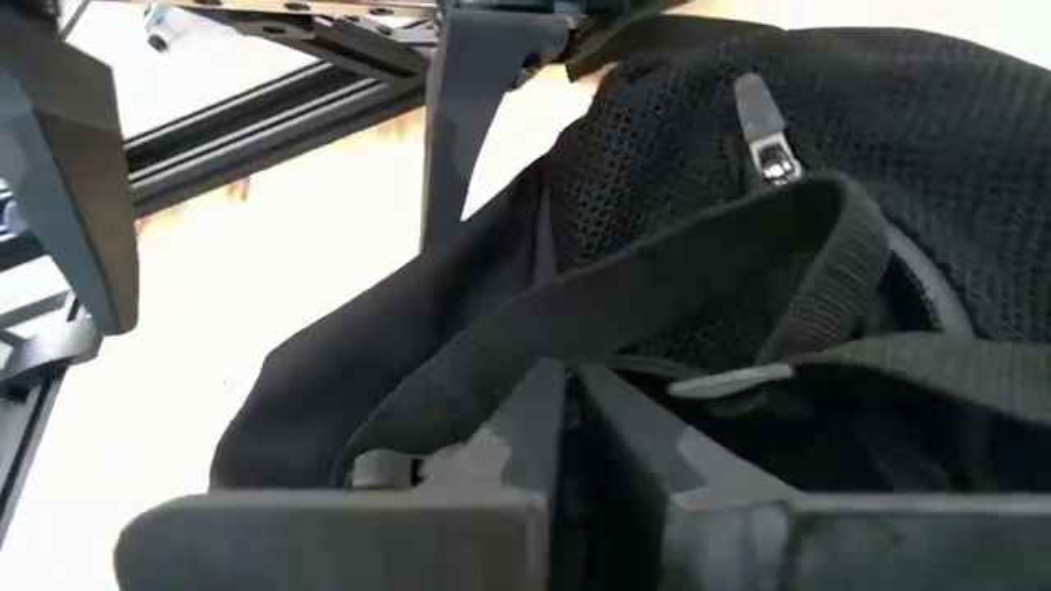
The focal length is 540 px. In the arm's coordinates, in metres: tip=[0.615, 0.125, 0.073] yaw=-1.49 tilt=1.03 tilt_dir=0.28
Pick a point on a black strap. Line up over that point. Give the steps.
Black strap: at (614, 301)
Spot straight below the gripper: (629, 490)
Gap right in the picture ~ 0.011 m (measured in the arm's xy plane; from this camera angle, the point appears left of the landing spot)
Gap up in the picture ~ 0.016 m
Picture right, in the arm's axes = (cos(yaw), sin(yaw)) = (cos(-1.49), sin(-1.49)) = (0.081, -0.997)
Picture up, in the arm's axes = (-sin(yaw), cos(yaw)) = (0.997, 0.081)
Move = gap right * picture right + gap up * picture up = 0.011 * (0.081, -0.997) + 0.016 * (0.997, 0.081) = (0.017, -0.010) m
New position = tip + move = (0.615, 0.125) + (0.017, -0.010) = (0.632, 0.115) m
Length of the move = sqrt(0.017**2 + (-0.010)**2) = 0.01972 m
Lined up already (within 0.02 m)? 0.01972 < 0.02, so yes
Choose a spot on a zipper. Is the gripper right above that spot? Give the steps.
Zipper: at (779, 158)
Spot straight below the gripper: (629, 490)
Gap right in the picture ~ 0.055 m
Gap up in the picture ~ 0.059 m
Picture right, in the arm's axes = (cos(yaw), sin(yaw)) = (cos(-1.49), sin(-1.49)) = (0.081, -0.997)
Picture up, in the arm's axes = (-sin(yaw), cos(yaw)) = (0.997, 0.081)
Move = gap right * picture right + gap up * picture up = 0.055 * (0.081, -0.997) + 0.059 * (0.997, 0.081) = (0.063, -0.050) m
New position = tip + move = (0.615, 0.125) + (0.063, -0.050) = (0.678, 0.075) m
Length of the move = sqrt(0.063**2 + (-0.050)**2) = 0.080 m
Lined up (within 0.02 m)? 0.080 >= 0.02, so no
